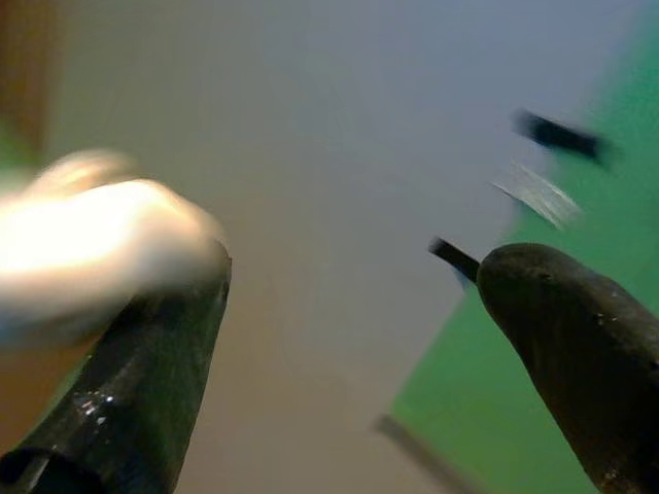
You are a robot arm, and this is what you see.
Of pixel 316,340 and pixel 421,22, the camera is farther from pixel 316,340.
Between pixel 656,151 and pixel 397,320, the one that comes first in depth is pixel 656,151.
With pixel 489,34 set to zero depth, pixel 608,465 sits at -26 cm.
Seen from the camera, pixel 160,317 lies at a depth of 7 cm.
